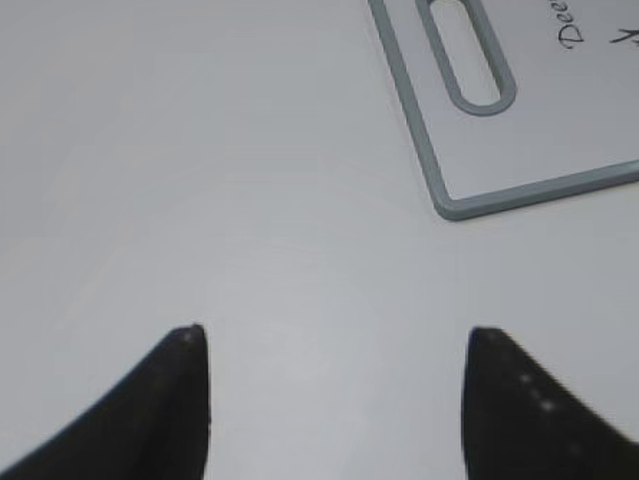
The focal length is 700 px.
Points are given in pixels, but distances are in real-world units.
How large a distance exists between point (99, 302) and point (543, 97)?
27.9 centimetres

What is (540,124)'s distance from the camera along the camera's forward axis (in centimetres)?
40.3

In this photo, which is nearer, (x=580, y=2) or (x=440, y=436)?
(x=440, y=436)

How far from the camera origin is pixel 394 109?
42.3cm

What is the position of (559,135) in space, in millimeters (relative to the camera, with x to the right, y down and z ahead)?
(137, -59, 399)

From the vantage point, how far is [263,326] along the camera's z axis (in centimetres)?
37.8

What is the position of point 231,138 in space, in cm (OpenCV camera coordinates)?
(-5.3, -6.2, 42.6)

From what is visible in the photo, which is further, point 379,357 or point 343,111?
point 343,111

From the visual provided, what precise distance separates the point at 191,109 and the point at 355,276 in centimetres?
15.1

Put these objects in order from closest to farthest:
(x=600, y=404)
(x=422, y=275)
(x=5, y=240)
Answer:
(x=600, y=404), (x=422, y=275), (x=5, y=240)

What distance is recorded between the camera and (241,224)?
402mm

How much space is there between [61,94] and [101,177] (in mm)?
72

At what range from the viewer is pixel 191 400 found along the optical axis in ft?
0.356

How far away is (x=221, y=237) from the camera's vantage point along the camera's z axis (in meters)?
0.400

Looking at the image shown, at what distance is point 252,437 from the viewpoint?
356 millimetres

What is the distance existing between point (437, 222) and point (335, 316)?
0.257 feet

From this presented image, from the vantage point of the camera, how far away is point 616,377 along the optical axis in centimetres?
35.1

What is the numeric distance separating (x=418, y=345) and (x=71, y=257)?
0.201 metres

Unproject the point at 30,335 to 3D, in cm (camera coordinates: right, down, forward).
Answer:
(-15.6, 5.1, 38.8)

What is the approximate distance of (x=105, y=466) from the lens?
0.079 metres

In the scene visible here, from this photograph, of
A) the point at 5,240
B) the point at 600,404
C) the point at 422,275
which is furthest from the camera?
the point at 5,240

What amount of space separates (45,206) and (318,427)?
207 millimetres

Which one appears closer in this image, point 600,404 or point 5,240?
point 600,404
